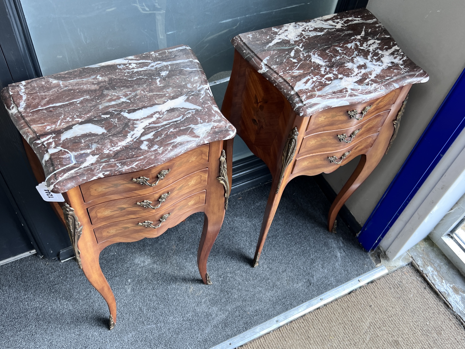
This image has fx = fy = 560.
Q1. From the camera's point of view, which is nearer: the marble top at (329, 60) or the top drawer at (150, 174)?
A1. The top drawer is the nearer one.

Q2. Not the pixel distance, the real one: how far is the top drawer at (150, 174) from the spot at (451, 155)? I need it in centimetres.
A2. Somewhere around 85.9 centimetres.

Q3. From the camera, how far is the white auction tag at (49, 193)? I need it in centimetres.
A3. I'd say 129.3 centimetres.

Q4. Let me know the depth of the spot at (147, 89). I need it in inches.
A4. Roughly 53.7 inches.

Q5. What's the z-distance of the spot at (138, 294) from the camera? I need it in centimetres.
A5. I'd say 180.5 centimetres.

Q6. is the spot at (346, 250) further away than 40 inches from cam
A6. yep

